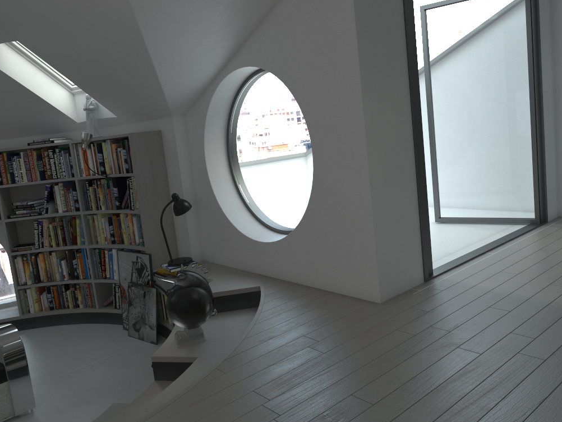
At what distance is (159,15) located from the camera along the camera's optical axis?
10.5 ft

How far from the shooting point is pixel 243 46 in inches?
156

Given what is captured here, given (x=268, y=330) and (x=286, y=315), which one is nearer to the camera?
(x=268, y=330)

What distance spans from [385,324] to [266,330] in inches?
28.9

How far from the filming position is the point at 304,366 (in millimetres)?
2629

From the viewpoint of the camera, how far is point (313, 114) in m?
3.52

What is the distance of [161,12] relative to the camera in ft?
10.4

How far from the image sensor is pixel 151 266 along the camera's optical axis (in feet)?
16.2

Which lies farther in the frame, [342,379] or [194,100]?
[194,100]

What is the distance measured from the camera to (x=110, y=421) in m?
2.96

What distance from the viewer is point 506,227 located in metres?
5.06

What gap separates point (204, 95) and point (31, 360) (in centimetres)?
304

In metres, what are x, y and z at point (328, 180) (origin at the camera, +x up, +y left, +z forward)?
(0.22, -0.34, 3.53)

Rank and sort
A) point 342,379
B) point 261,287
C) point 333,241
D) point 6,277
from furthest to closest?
1. point 6,277
2. point 261,287
3. point 333,241
4. point 342,379

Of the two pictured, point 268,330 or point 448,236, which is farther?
point 448,236

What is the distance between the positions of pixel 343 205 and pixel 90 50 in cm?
233

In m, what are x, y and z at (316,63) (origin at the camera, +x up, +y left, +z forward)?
(1.02, -0.25, 3.40)

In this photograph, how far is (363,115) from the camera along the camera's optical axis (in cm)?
318

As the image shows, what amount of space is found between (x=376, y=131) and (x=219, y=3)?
54.0 inches

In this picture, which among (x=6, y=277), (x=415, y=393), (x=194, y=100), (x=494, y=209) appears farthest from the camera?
(x=6, y=277)

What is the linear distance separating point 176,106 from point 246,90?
1619 cm

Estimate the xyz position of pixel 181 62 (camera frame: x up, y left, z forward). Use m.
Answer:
(1.17, 0.78, 3.87)

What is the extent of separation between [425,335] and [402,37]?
199 cm
